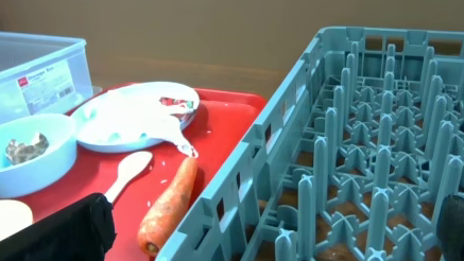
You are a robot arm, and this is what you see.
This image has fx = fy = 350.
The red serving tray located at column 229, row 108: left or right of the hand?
left
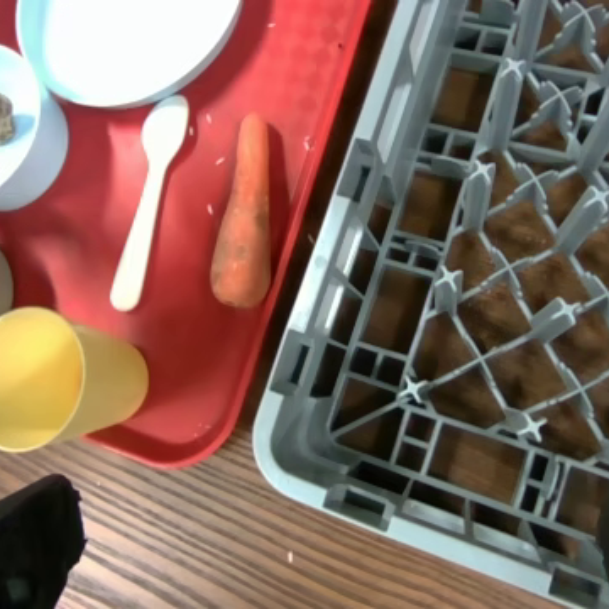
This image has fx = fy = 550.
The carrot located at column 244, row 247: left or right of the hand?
left
